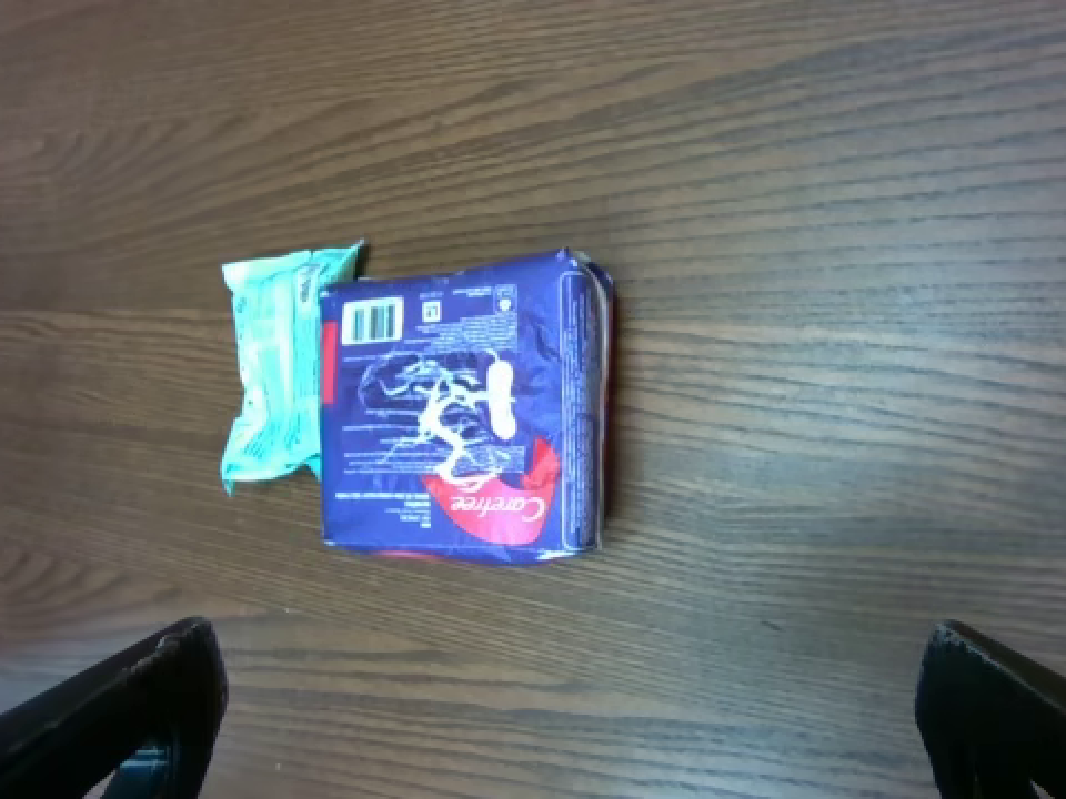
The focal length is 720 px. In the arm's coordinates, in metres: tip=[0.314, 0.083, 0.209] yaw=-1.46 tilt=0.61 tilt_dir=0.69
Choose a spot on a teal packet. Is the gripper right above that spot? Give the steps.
Teal packet: pixel (274, 440)
Spot straight below the gripper: (759, 514)
Error right in the image ≈ -0.237 m
Error up in the image ≈ 0.030 m
Image right, in the arm's axes = (cos(yaw), sin(yaw)) = (cos(-1.46), sin(-1.46)) = (0.111, -0.994)
Image up, in the arm's axes = (-sin(yaw), cos(yaw)) = (0.994, 0.111)
Move = error right · image right + error up · image up = -0.237 · (0.111, -0.994) + 0.030 · (0.994, 0.111) = (0.004, 0.239) m
New position = tip + move = (0.314, 0.083) + (0.004, 0.239) = (0.318, 0.322) m
Length of the move = √(0.004² + 0.239²) = 0.239 m
Lined up (within 0.02 m)? 0.239 ≥ 0.02, so no
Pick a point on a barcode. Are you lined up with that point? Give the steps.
Barcode: pixel (374, 318)
Spot straight below the gripper: (759, 514)
Error right in the image ≈ -0.154 m
Error up in the image ≈ 0.084 m
Image right, in the arm's axes = (cos(yaw), sin(yaw)) = (cos(-1.46), sin(-1.46)) = (0.111, -0.994)
Image up, in the arm's axes = (-sin(yaw), cos(yaw)) = (0.994, 0.111)
Move = error right · image right + error up · image up = -0.154 · (0.111, -0.994) + 0.084 · (0.994, 0.111) = (0.066, 0.162) m
New position = tip + move = (0.314, 0.083) + (0.066, 0.162) = (0.380, 0.245) m
Length of the move = √(0.066² + 0.162²) = 0.175 m
Lined up (within 0.02 m)? 0.175 ≥ 0.02, so no
